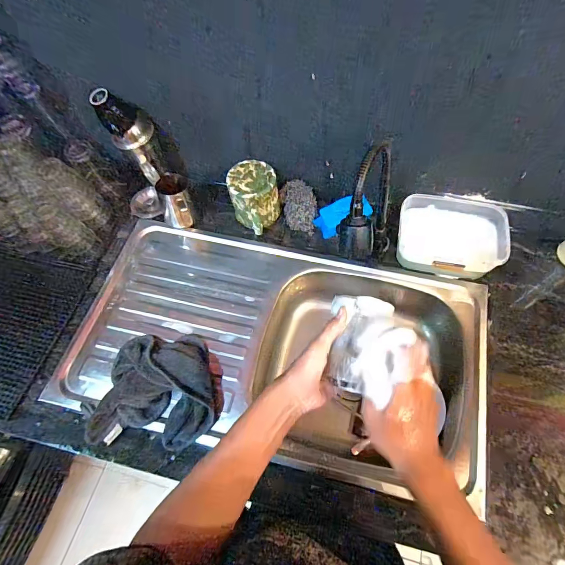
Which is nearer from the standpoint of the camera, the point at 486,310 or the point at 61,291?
the point at 486,310

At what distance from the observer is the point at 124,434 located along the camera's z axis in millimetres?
585

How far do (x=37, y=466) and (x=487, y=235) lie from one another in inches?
57.89

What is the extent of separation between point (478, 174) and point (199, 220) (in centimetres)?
58.0

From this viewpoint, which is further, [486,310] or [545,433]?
[486,310]

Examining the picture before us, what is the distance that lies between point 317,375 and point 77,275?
22.52 inches

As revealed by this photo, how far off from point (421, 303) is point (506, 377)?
21.6cm

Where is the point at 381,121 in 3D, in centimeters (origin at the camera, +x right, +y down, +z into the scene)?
(18.9, -30.1, 63.4)

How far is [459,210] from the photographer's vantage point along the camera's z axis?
67.6 centimetres

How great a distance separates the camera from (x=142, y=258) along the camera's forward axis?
77.3cm

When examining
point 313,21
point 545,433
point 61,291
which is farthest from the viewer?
point 61,291

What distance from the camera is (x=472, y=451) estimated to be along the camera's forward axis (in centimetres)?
53.0

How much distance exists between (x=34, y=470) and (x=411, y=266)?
1321 mm

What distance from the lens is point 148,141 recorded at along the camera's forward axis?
720mm

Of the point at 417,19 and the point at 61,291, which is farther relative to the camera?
the point at 61,291

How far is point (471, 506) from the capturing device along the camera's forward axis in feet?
1.65

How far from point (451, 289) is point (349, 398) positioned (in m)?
0.38

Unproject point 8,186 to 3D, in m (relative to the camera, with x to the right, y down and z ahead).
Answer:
(-0.545, -0.192, 0.737)

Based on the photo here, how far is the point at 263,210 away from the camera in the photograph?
0.71m

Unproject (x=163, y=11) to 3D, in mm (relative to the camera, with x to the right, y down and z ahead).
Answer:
(-203, -470, 623)

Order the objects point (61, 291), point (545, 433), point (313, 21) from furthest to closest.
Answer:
point (61, 291), point (313, 21), point (545, 433)

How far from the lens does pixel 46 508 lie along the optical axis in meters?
1.24

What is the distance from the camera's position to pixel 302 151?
0.71 metres
